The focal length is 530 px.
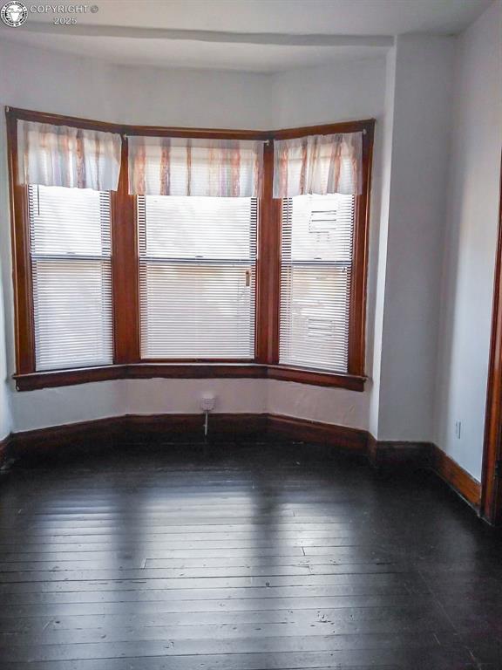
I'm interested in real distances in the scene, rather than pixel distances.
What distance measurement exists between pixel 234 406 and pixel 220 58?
2547 mm

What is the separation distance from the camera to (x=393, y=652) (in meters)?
1.92

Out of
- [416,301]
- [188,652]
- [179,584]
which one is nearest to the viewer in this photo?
[188,652]

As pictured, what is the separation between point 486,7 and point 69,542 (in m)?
3.62

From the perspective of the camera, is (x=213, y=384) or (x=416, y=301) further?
(x=213, y=384)

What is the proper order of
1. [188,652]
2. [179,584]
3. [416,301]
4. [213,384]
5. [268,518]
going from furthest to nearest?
[213,384] → [416,301] → [268,518] → [179,584] → [188,652]

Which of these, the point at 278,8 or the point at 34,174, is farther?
the point at 34,174

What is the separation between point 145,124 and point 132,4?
0.98 meters

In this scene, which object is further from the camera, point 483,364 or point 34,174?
point 34,174

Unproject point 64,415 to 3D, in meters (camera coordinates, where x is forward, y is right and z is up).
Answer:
(3.88, -1.38, -0.60)

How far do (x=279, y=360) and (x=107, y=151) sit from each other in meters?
2.01

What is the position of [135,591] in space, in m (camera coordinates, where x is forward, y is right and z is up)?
(2.25, -0.49, -1.10)

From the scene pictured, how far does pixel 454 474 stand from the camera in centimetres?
325

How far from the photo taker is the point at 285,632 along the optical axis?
201 centimetres

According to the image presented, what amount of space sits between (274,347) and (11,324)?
1.92 meters

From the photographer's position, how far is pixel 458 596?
2244mm

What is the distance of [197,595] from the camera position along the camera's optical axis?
2.22 metres

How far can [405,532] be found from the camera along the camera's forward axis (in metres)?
2.77

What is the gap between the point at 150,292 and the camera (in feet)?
13.3

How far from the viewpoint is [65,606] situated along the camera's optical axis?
214 cm

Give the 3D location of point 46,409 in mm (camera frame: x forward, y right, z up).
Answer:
(3797, -1478, -539)

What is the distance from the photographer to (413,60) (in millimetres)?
3301

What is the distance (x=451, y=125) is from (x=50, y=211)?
273cm
